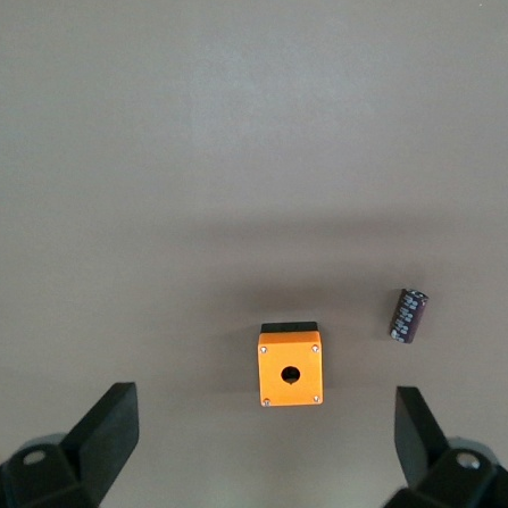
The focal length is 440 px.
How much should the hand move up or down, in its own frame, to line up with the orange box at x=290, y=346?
Down by 4.0 inches.
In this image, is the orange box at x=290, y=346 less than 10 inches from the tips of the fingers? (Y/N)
N.
